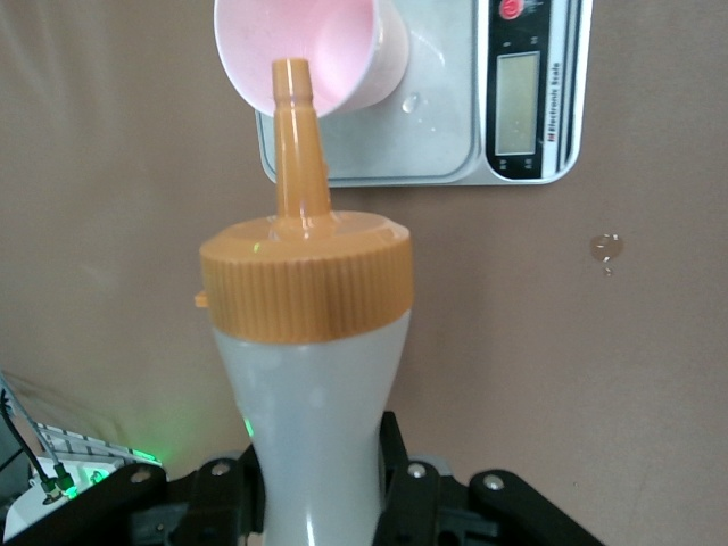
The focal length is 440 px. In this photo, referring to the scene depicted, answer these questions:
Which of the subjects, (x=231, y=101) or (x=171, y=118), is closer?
(x=231, y=101)

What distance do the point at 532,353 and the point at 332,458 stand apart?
0.241 metres

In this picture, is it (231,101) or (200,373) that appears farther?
(200,373)

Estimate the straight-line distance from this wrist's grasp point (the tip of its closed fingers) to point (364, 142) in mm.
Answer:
180

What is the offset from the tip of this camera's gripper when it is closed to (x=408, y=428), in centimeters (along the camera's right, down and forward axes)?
(4.7, 7.0, 20.8)

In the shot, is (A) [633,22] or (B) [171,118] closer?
(A) [633,22]

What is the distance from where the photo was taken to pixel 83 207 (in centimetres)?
43.2

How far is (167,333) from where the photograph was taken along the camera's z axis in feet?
1.457

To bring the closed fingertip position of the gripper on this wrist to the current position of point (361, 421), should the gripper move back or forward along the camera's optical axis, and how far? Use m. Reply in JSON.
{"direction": "back", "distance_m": 0.055}

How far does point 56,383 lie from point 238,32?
0.542 m

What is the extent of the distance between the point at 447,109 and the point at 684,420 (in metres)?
0.256

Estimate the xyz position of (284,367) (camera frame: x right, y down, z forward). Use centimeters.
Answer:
(-1.8, 2.1, 9.8)

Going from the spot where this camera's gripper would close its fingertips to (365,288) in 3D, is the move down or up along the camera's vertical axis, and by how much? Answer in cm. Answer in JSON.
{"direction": "up", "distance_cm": 5.7}

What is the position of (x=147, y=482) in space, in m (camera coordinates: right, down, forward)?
(-0.053, 0.051, 0.106)

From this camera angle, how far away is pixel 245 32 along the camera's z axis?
0.198 metres

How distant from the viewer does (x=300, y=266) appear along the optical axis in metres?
0.090

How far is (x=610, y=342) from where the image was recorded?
292 millimetres

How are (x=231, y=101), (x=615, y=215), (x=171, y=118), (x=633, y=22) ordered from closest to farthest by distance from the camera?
(x=633, y=22) → (x=615, y=215) → (x=231, y=101) → (x=171, y=118)

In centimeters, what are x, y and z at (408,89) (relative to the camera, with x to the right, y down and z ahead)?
(2.4, -10.8, 25.4)

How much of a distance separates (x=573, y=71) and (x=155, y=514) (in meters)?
0.269

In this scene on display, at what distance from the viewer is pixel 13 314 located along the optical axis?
0.534m

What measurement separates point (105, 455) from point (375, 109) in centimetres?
55.1

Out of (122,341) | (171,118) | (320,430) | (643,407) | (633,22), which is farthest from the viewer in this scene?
(122,341)

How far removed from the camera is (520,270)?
299mm

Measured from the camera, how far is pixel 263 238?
100 mm

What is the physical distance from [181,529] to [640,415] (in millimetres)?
313

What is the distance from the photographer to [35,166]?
438 millimetres
